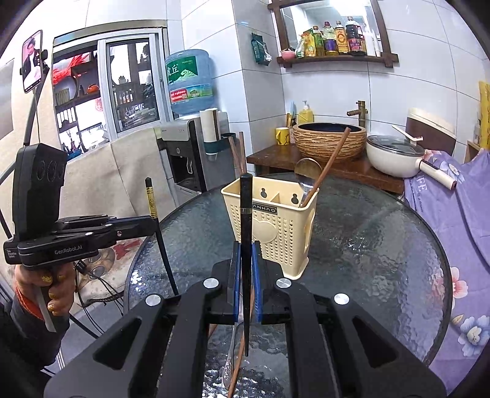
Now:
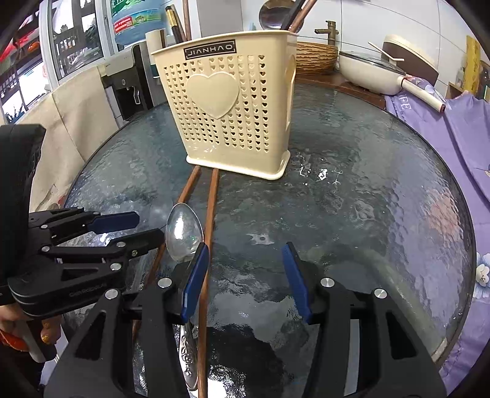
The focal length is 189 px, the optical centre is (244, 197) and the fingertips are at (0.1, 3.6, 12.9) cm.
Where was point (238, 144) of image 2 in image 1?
[274, 258]
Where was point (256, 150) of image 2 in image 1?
[284, 263]
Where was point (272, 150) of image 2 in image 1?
[294, 265]
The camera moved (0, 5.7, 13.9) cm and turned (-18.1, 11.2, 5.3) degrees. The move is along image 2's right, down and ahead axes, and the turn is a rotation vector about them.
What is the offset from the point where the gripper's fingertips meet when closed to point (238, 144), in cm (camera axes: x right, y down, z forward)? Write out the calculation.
In image 1: (274, 258)
Lens distortion: too large to triangulate
Depth ≈ 19.5 cm
Right of the camera ≈ -0.7 cm
Down from the camera ≈ -5.6 cm
From the fingertips = (right, down, depth) - fingertips = (-0.7, -5.6, 19.5) - (0.1, 3.6, 12.9) = (-0.8, -9.2, 6.6) cm
Between the fingers? no
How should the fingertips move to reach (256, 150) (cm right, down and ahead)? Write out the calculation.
In image 1: (284, 263)
Lens distortion: too large to triangulate
Depth ≈ 19.2 cm
Right of the camera = (x - centre x) · depth / focal length = (256 - 244) · 19.2 / 189 = 1.2 cm
Down from the camera = (y - centre y) · depth / focal length = (150 - 197) · 19.2 / 189 = -4.8 cm
From the fingertips = (right, down, depth) - fingertips = (1.2, -4.8, 19.2) - (0.1, 3.6, 12.9) = (1.1, -8.4, 6.3) cm
Between the fingers? no
